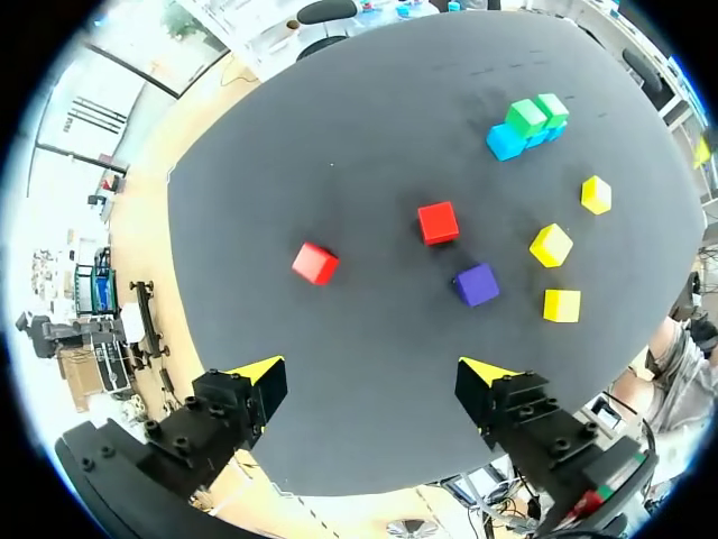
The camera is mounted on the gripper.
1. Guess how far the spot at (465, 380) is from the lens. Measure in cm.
9.4
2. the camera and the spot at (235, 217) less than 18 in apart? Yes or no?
yes
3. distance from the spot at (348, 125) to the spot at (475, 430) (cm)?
39.1
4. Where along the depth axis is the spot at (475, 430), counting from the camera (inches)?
8.0
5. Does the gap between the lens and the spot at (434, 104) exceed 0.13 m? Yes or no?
yes
